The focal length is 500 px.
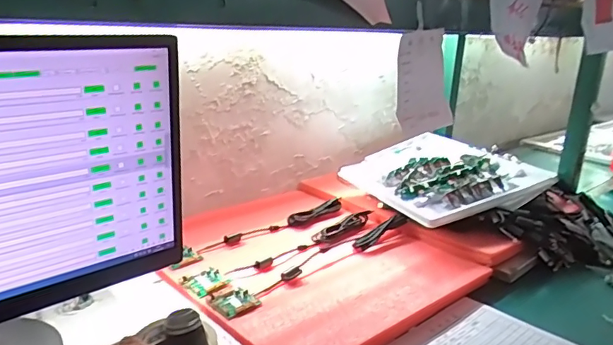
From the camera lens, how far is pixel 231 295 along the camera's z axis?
2.361ft

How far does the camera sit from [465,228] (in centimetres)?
90.4

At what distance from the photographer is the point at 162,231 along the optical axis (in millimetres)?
670

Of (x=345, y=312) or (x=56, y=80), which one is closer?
(x=56, y=80)

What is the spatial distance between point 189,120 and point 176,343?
56.7 cm

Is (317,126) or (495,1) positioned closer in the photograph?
(495,1)

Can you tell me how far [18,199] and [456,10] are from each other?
623 mm

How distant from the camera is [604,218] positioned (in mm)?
979

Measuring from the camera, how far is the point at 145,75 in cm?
59.4

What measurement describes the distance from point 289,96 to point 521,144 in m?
1.014

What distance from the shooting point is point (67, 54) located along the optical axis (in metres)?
0.534

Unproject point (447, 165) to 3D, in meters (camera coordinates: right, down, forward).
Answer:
(0.294, -0.015, 1.048)

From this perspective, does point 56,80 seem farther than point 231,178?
No

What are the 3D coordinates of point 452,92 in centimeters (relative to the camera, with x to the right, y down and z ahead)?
(36.8, -20.3, 127.0)

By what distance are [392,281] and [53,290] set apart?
471 mm

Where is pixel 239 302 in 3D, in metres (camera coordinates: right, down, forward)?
(-0.094, 0.182, 0.704)

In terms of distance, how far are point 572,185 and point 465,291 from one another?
48.3cm

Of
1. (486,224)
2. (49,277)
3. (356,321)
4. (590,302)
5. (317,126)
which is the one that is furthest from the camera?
(317,126)

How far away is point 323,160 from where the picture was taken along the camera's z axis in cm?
117.5

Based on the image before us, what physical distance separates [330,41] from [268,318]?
642 mm

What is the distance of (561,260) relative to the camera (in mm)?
881

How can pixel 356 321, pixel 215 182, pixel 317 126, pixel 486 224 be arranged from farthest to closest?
pixel 317 126 → pixel 215 182 → pixel 486 224 → pixel 356 321

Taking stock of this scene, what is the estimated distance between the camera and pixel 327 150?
1.199 meters
